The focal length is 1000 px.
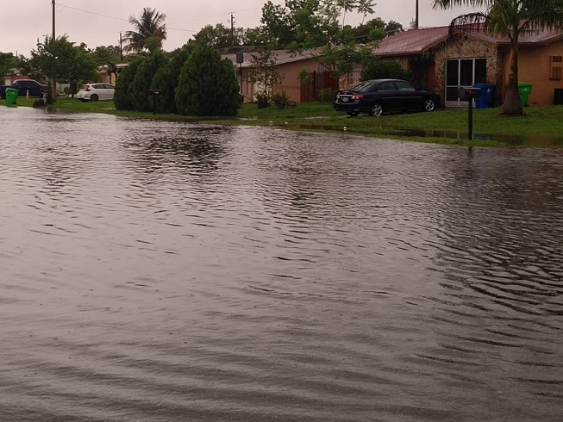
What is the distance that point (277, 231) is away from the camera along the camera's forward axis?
10.7 meters

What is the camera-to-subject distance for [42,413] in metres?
4.76

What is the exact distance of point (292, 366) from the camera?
5.60m

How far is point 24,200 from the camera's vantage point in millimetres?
13257

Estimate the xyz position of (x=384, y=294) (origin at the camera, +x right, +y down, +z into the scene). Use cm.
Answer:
(77, 63, 755)

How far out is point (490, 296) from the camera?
24.6ft

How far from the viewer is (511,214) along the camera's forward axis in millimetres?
12056

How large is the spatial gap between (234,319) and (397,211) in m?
5.89

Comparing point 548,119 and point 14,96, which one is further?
point 14,96

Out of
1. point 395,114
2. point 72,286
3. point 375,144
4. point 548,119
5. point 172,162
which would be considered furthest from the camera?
point 395,114

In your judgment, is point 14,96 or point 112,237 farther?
point 14,96

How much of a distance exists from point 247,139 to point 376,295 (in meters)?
20.5

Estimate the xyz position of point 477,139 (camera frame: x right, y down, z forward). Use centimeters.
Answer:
(517, -188, 2663)

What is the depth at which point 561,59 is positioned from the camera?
146 feet

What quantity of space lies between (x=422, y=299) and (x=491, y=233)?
10.9 feet

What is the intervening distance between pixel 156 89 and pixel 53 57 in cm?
2601

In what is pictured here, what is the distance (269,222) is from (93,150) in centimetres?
1245

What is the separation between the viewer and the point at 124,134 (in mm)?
29632

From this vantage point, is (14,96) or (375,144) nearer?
(375,144)

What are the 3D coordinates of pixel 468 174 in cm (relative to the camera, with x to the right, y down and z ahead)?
(319, -63, 1720)

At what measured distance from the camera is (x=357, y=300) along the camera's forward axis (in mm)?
7350

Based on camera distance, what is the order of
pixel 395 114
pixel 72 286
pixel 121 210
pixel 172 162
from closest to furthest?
pixel 72 286 < pixel 121 210 < pixel 172 162 < pixel 395 114

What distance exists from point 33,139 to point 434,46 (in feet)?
84.2
